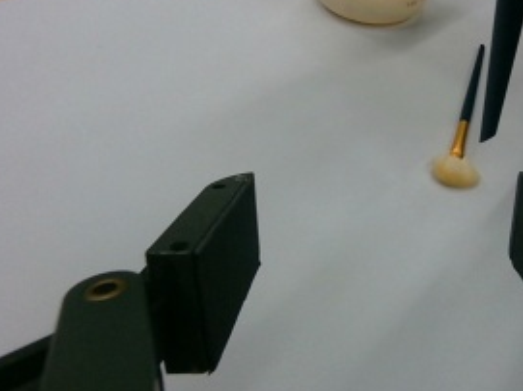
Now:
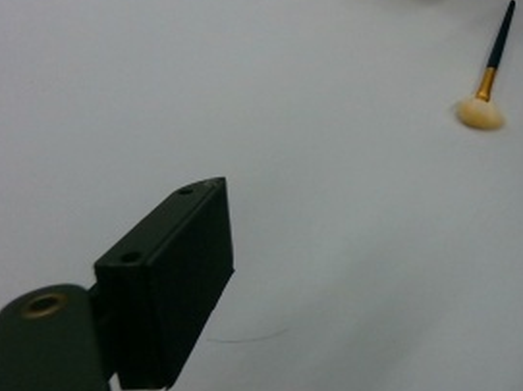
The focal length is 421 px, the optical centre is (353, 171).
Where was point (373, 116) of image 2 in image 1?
[349, 179]
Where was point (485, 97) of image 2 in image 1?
[459, 153]
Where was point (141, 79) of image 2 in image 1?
[110, 150]
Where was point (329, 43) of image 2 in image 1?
[302, 99]
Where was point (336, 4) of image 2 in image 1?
[308, 55]
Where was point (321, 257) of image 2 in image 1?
[302, 341]
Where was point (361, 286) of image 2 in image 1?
[344, 371]
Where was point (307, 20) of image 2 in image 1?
[280, 74]
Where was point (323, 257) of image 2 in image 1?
[304, 341]
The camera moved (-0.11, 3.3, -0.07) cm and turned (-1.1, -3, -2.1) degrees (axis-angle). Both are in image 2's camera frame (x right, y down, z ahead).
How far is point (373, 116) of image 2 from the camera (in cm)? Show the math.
In image 1: (349, 179)
Lens distortion: small
With the camera's turn undone = (349, 179) rotated by (1.1, 3, 2.1) degrees = (371, 171)
Parallax in y = 171 - 116 = 55 px
Pixels from centre = 171 - 171 = 0 px
Depth = (focal length * move down - pixels from centre * move ahead) / parallax = (421 * 3.3 - 0 * (-0.07)) / 55 = (1389.3 - 0) / 55 = 1389.3 / 55 = 25.3 cm
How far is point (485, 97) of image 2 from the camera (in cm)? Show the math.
In image 1: (459, 153)
Lens distortion: small
With the camera's turn undone = (459, 153) rotated by (1.1, 3, 2.1) degrees = (484, 149)
Parallax in y = 149 - 97 = 52 px
Pixels from centre = 149 - 171 = -22 px
Depth = (focal length * move down - pixels from centre * move ahead) / parallax = (421 * 3.3 - (-22) * (-0.07)) / 52 = (1389.3 - 1.54) / 52 = 1387.76 / 52 = 26.7 cm
